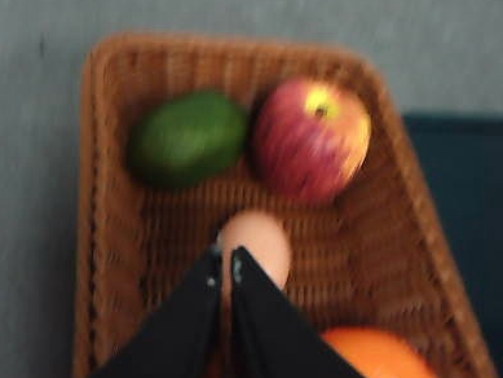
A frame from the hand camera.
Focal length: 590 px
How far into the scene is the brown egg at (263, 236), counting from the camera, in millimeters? ~323 mm
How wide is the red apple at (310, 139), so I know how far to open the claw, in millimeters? ~68 mm
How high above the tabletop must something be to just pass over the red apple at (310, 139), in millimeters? ~83 mm
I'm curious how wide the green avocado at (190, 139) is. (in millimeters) ~50 mm
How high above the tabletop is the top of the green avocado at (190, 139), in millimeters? ~67 mm
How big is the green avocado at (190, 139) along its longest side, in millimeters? ~77 mm
